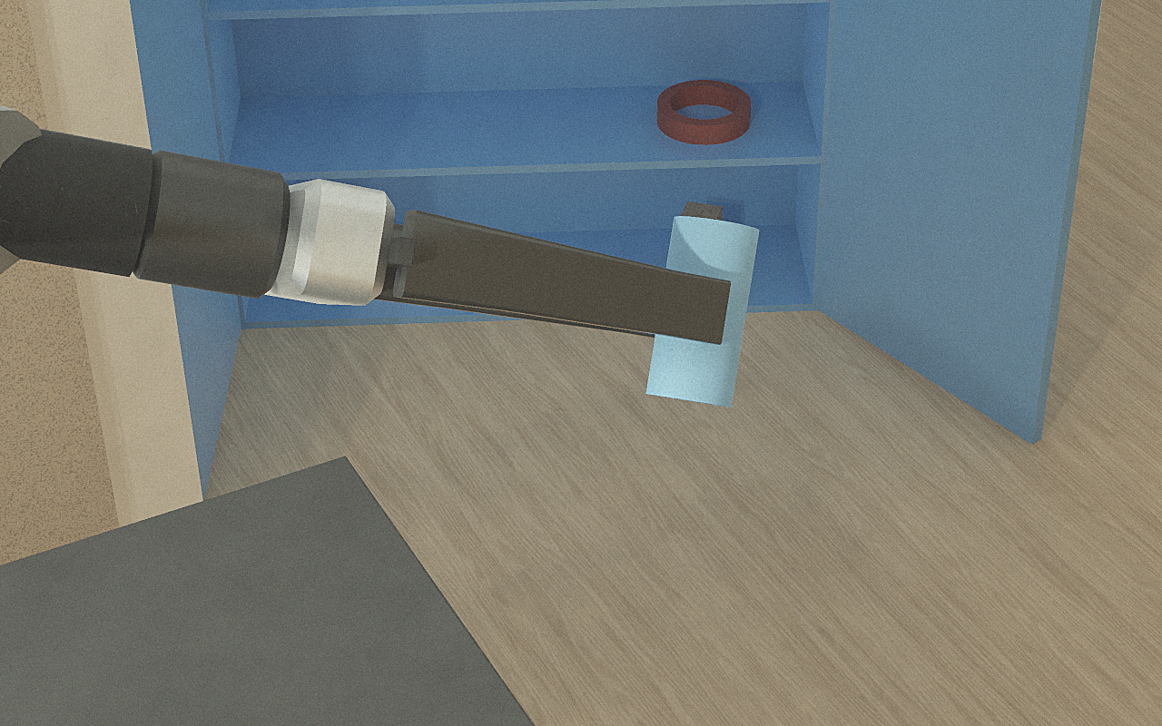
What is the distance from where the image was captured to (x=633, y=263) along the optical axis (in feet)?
2.441

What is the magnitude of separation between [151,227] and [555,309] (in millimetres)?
134

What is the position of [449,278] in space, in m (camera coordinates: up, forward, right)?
(0.027, 0.710, -0.042)

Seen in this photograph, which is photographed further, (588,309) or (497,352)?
(497,352)

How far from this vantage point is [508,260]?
718 millimetres

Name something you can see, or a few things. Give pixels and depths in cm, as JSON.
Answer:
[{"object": "cylinder", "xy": [697, 359], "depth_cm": 76.8}]

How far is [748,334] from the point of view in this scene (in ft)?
8.041

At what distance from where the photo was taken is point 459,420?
2.329 metres

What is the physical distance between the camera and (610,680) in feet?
6.587

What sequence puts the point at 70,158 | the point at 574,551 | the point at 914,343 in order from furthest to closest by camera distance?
the point at 914,343 > the point at 574,551 > the point at 70,158

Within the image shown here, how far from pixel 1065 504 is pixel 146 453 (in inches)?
36.89

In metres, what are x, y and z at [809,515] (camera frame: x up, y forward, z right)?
(-0.152, 2.195, 0.228)

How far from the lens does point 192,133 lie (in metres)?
2.180

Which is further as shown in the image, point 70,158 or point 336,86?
point 336,86

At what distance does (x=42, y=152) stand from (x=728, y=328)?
9.51 inches

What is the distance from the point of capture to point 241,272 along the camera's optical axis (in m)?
0.715

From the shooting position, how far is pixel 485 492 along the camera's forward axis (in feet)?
7.319

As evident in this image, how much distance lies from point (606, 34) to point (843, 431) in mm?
529
